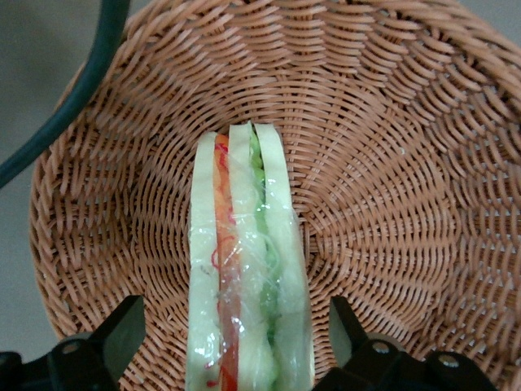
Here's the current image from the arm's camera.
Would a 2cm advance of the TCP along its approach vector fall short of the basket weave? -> Yes.
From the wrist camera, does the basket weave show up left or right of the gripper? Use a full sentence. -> In the photo, the basket weave is found to the right of the gripper.
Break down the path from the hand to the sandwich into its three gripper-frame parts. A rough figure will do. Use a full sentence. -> Measured from the fingertips in the gripper frame, the sandwich lies 1cm to the right, 3cm up and 3cm back.
